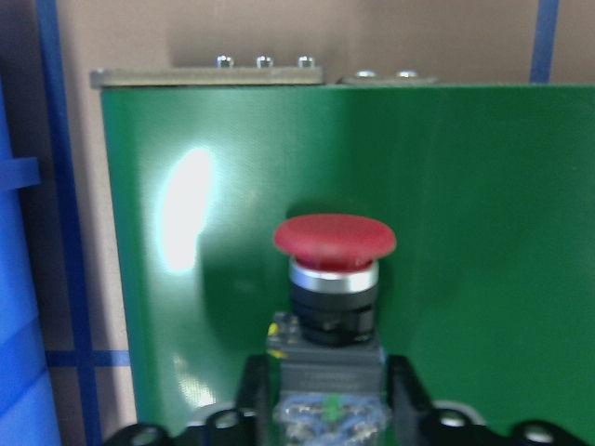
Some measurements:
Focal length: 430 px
Query: Guess how far the surface at (29, 79) is from the lens. No need to be exact.
Result: It's about 21 centimeters away.
Query: which one closer to camera, the surface at (441, 400) or the surface at (521, 426)?
Result: That's the surface at (521, 426).
Query: how far the surface at (521, 426) from the surface at (322, 150)
No need to be exact.
Result: It's about 10 centimeters.
Query: Do you think the surface at (322, 150) or the surface at (294, 43) is closer to the camera?
Result: Closer: the surface at (322, 150)
